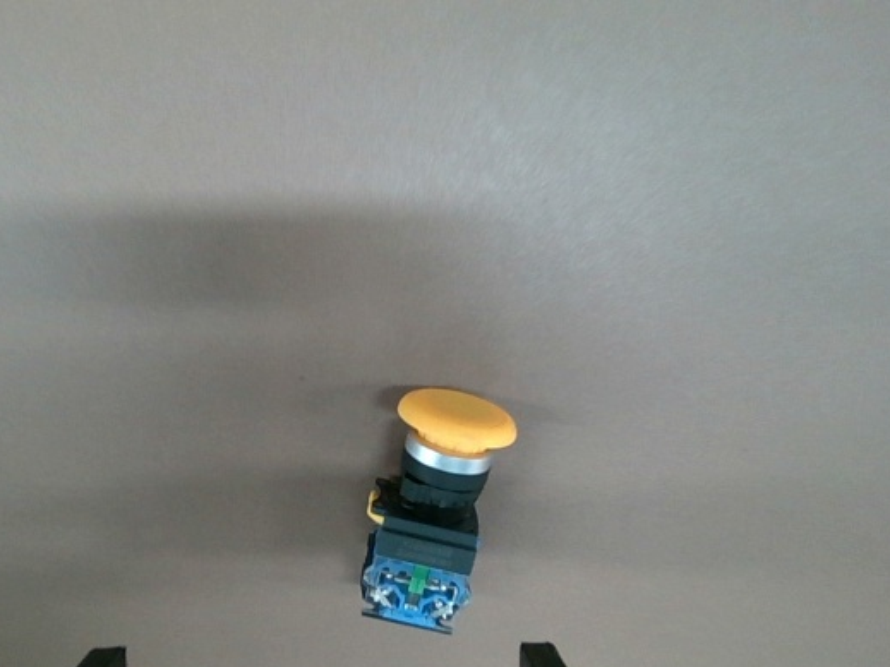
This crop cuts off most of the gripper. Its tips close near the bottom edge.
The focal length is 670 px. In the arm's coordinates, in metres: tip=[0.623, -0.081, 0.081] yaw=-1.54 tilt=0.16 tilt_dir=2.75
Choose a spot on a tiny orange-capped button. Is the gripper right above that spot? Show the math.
Tiny orange-capped button: at (460, 424)
Where the gripper would land: (351, 514)
Gap right in the image: about 0.037 m
Gap up in the image: about 0.042 m
Image right, in the arm's axes = (cos(yaw), sin(yaw)) = (cos(-1.54), sin(-1.54)) = (0.031, -1.000)
Image up, in the arm's axes = (-sin(yaw), cos(yaw)) = (1.000, 0.031)
Move = gap right * image right + gap up * image up = 0.037 * (0.031, -1.000) + 0.042 * (1.000, 0.031) = (0.043, -0.036) m
Goal = tip + move = (0.623, -0.081) + (0.043, -0.036) = (0.666, -0.117) m
Length of the move = sqrt(0.043^2 + (-0.036)^2) = 0.056 m
Lined up (within 0.02 m)? 0.056 >= 0.02, so no
